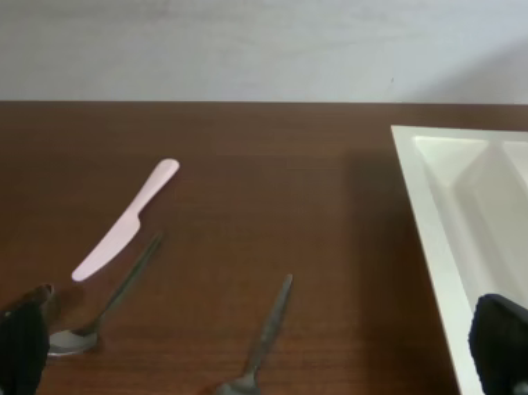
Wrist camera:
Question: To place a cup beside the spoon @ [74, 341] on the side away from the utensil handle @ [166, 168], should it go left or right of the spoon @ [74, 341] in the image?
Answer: Left.

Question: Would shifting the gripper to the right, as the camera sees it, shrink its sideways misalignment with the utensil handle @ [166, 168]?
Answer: No.

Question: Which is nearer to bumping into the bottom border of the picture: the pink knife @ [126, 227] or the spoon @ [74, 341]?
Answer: The spoon.

